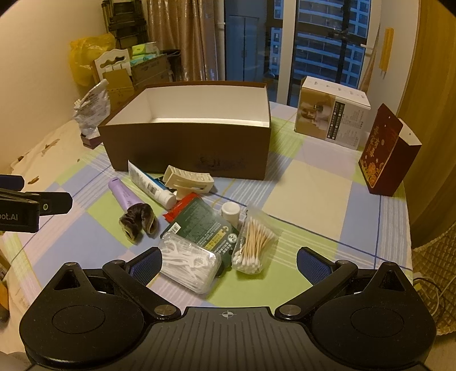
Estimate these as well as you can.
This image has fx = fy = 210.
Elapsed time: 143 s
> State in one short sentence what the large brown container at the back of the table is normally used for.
It is used for holding or storing things.
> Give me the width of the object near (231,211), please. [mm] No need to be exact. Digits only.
27
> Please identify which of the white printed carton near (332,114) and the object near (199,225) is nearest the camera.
object near (199,225)
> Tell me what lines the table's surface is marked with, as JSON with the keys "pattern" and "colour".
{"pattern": "straight lines", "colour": "blue"}
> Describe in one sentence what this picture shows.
Black robot grippers reach over a white table holding a large brown box with a white interior, two smaller boxes and a cluster of small assorted items.
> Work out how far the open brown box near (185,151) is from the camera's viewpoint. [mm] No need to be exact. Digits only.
383
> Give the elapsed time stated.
143 s
